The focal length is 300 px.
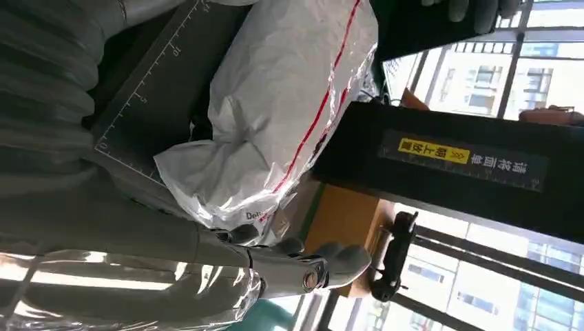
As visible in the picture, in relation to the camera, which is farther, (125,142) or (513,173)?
(513,173)

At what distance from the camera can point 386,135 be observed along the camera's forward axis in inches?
17.78

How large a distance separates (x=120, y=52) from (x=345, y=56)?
19.5 cm

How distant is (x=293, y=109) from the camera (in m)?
0.25

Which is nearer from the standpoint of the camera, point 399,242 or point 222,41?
point 222,41

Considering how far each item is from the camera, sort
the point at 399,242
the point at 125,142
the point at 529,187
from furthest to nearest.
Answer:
the point at 399,242, the point at 529,187, the point at 125,142

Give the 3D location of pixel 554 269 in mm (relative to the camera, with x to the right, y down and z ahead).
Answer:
(2119, 829, 2392)

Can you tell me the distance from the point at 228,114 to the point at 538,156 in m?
0.37

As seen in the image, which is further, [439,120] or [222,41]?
[439,120]

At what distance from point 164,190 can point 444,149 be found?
1.168 ft

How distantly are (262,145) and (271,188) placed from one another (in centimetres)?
3.5

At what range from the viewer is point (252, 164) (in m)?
0.23

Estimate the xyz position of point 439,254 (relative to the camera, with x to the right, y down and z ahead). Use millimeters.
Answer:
(1385, 820, 2789)

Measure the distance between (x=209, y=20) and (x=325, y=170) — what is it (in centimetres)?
28.1

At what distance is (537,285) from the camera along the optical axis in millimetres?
2387

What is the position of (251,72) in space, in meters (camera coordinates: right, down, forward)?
(-0.034, -0.078, 0.245)

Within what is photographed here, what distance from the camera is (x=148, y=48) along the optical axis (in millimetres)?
219

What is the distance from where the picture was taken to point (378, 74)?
690 mm

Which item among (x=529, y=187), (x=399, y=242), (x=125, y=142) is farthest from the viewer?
(x=399, y=242)

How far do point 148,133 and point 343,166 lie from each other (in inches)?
11.78

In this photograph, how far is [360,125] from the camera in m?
0.48

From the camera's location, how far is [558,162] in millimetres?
347

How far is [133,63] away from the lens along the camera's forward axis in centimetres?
21.4
